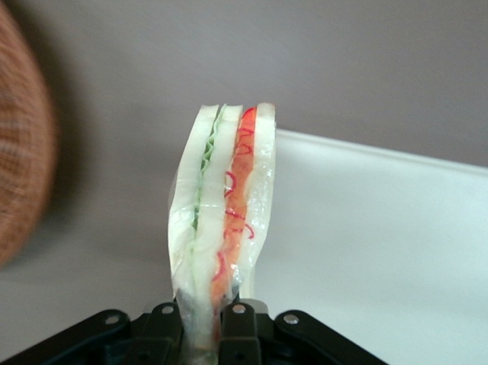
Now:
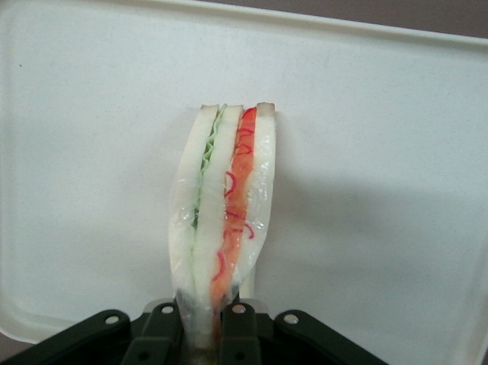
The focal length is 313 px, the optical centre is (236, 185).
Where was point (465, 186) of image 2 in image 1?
out of view
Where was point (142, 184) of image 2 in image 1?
[324, 267]
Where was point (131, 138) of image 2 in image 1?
[321, 235]
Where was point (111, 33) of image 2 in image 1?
[318, 163]
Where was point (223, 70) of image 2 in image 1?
[399, 193]
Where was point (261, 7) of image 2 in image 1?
[434, 153]
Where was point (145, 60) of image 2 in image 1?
[341, 183]
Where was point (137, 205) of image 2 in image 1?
[317, 281]
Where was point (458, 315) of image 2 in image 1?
out of view
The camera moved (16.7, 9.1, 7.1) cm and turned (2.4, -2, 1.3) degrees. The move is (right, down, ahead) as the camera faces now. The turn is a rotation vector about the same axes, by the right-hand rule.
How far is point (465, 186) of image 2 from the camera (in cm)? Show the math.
Match in image 1: out of view, so can't triangulate
Depth by eye ~ 20.7 cm
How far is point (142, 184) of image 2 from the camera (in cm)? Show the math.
Match in image 1: (324, 267)
Lens distortion: small
With the camera's turn undone = (324, 267) rotated by (-2.4, 2, -1.3) degrees = (339, 280)
Shift in x = 339 - 142 = 197 px
Pixels from centre = 339 - 236 = 103 px
Depth = (focal length * move right - pixels from centre * move ahead) / shift = (313 * 16.7 - 103 * 7.1) / 197 = (5227.1 - 731.3) / 197 = 4495.8 / 197 = 22.8 cm
